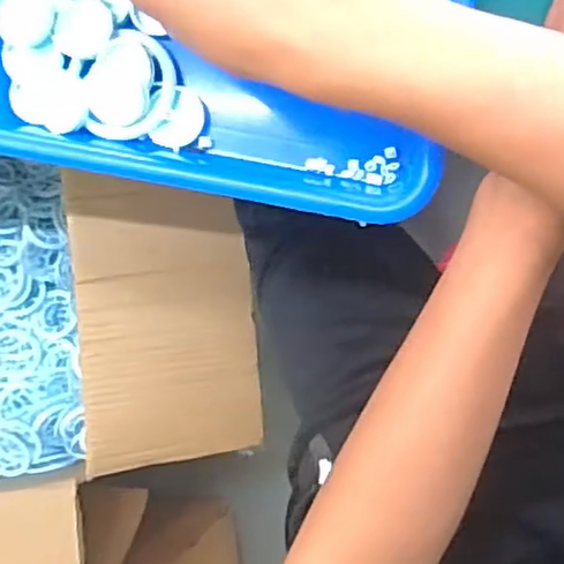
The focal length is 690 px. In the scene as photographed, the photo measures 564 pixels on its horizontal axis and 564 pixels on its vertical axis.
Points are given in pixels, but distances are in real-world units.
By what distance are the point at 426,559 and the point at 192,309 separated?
45.7cm

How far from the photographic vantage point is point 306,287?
22.50 inches

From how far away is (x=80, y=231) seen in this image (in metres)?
0.73

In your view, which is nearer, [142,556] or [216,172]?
[216,172]

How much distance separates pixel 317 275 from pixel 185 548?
53.5 cm

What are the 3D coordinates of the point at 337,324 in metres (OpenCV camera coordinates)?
(0.048, 0.034, 0.561)

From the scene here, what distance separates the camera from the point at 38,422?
875 millimetres

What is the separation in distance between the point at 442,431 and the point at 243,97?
0.20m

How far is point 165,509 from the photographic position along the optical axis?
3.021ft

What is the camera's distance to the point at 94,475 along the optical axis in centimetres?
75.5

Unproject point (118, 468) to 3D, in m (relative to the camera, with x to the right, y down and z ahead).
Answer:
(-0.159, 0.190, 0.761)

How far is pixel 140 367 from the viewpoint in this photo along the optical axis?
2.489ft

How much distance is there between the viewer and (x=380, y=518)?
1.104 ft

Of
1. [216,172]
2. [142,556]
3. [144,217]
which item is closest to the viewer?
[216,172]

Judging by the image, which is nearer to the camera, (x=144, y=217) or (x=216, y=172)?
(x=216, y=172)

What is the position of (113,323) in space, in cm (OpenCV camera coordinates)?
(-16.3, 4.1, 74.7)

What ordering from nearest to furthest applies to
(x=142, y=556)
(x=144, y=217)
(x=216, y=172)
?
(x=216, y=172) → (x=144, y=217) → (x=142, y=556)

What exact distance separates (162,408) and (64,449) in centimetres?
18.6

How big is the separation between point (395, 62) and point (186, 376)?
56.4 cm

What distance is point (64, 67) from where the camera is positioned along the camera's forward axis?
381 mm

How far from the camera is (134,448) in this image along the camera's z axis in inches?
29.96

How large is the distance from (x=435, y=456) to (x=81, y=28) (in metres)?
0.28
